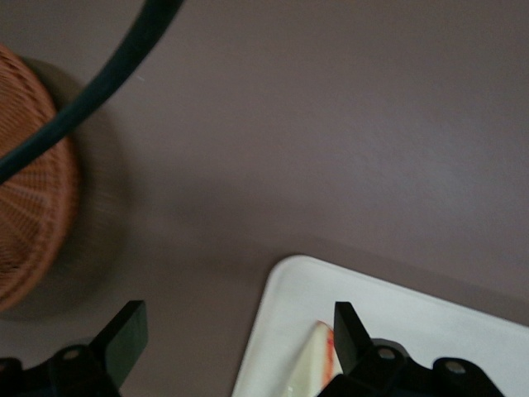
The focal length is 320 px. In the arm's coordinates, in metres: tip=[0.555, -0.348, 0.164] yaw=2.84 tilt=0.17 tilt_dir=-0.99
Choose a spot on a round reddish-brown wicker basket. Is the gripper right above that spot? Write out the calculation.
Round reddish-brown wicker basket: at (39, 198)
Spot straight below the gripper: (275, 245)
Gap right in the image ≈ -0.252 m
Gap up in the image ≈ 0.049 m
Image right, in the arm's axes = (cos(yaw), sin(yaw)) = (cos(2.84), sin(2.84)) = (-0.955, 0.297)
Image up, in the arm's axes = (-sin(yaw), cos(yaw)) = (-0.297, -0.955)
Move = gap right * image right + gap up * image up = -0.252 * (-0.955, 0.297) + 0.049 * (-0.297, -0.955) = (0.226, -0.122) m
New position = tip + move = (0.555, -0.348) + (0.226, -0.122) = (0.781, -0.470) m
Distance to move = sqrt(0.226^2 + (-0.122)^2) = 0.257 m
Lined up (within 0.02 m)? 0.257 >= 0.02, so no
